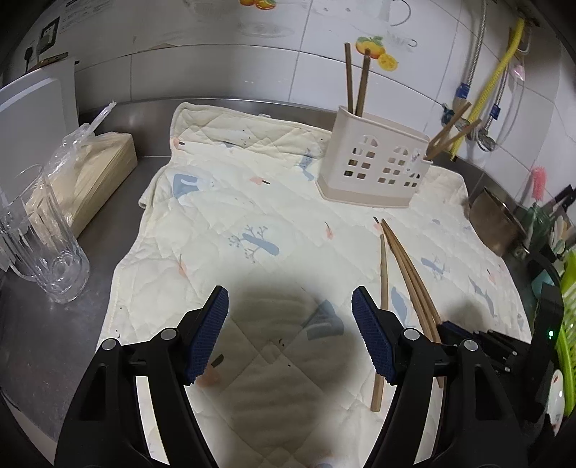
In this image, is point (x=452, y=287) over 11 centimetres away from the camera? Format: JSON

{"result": true}

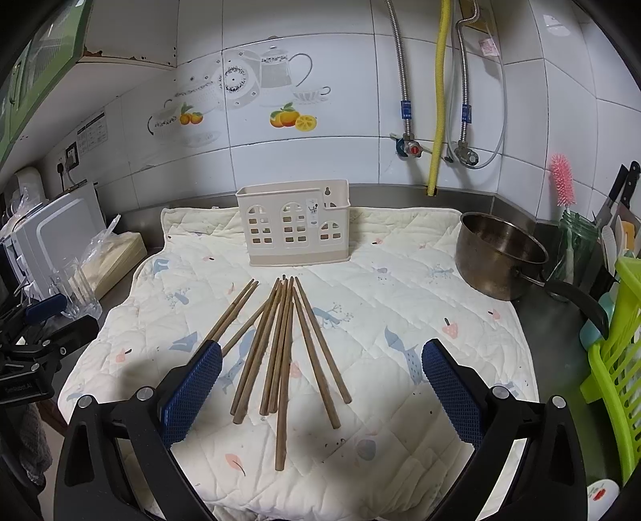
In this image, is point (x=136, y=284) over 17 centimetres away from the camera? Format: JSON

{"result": true}

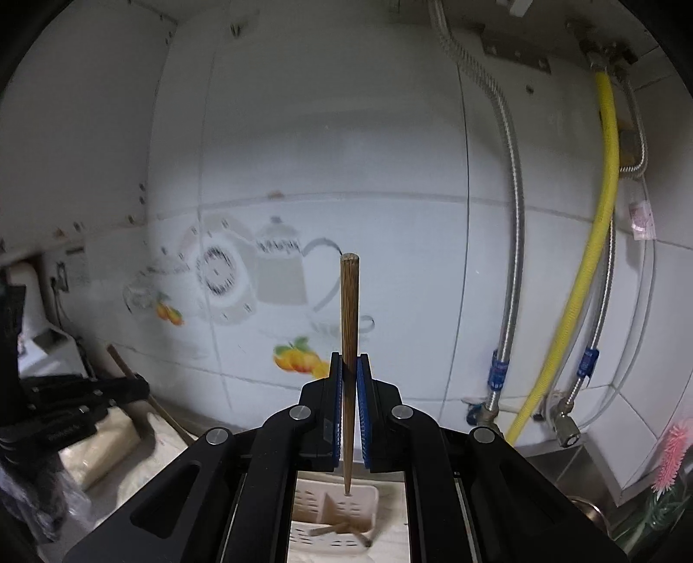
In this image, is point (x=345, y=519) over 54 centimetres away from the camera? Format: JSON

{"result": false}

